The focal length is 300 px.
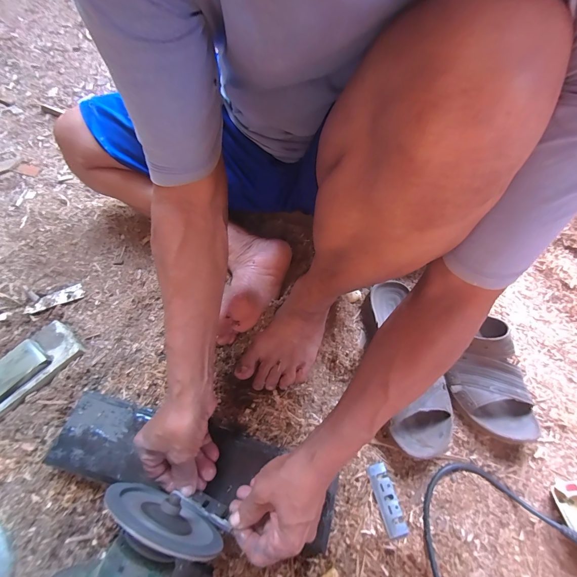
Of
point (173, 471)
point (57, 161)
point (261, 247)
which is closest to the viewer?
point (173, 471)

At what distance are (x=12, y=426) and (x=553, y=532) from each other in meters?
0.78

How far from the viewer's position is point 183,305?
0.34 m

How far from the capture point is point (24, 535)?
389 mm

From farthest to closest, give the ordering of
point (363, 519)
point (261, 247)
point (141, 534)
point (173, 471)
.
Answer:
1. point (261, 247)
2. point (363, 519)
3. point (173, 471)
4. point (141, 534)

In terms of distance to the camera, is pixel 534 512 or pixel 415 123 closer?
pixel 415 123

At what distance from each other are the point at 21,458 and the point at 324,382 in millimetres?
456

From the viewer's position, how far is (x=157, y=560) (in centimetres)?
27.3

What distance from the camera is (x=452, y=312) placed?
0.29 metres

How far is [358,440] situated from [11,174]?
898 mm

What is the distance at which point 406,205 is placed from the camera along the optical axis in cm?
19.2

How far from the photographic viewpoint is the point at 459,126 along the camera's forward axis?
0.505 feet

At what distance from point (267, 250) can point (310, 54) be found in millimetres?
347

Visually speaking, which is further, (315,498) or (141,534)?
(315,498)

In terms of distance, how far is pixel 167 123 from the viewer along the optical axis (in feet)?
0.81

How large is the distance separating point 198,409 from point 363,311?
33.8cm

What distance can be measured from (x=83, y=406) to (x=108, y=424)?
1.88 inches

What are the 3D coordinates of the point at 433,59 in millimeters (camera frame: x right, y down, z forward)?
(73, -115, 151)

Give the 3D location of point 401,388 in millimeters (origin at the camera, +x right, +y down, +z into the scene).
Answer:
(115, 103, 307)

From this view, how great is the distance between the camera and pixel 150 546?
0.27m

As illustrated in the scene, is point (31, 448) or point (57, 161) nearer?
point (31, 448)

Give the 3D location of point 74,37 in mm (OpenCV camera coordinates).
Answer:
(-669, -782, 935)

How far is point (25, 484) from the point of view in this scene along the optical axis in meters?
0.42
